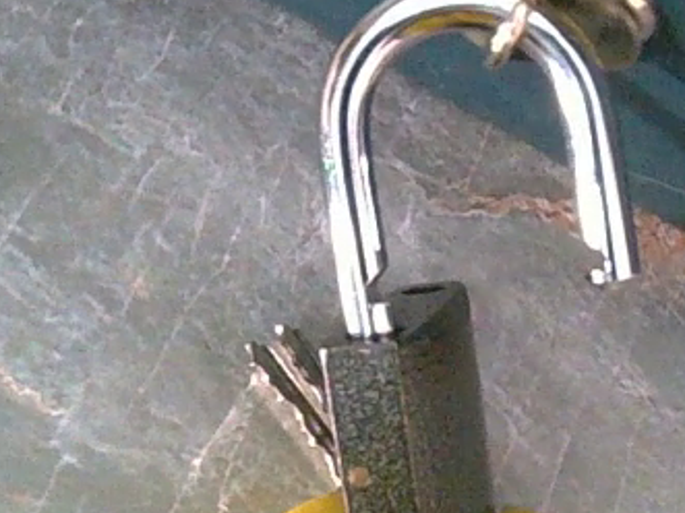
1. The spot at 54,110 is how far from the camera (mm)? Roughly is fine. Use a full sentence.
From where the picture was taken, the spot at 54,110 is about 111 millimeters away.
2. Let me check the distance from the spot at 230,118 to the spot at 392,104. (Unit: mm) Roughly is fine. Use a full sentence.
Between the spot at 230,118 and the spot at 392,104, the distance is 22 millimeters.
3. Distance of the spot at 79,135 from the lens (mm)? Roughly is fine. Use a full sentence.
The z-distance from the camera to the spot at 79,135 is 110 millimeters.
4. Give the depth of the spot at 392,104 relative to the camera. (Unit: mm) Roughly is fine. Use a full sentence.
In camera coordinates, the spot at 392,104 has a depth of 112 millimeters.
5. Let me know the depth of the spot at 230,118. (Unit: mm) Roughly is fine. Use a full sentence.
The spot at 230,118 appears at a camera distance of 111 millimeters.
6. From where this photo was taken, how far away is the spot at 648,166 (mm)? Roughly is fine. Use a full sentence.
Relative to the camera, the spot at 648,166 sits at a depth of 95 millimeters.
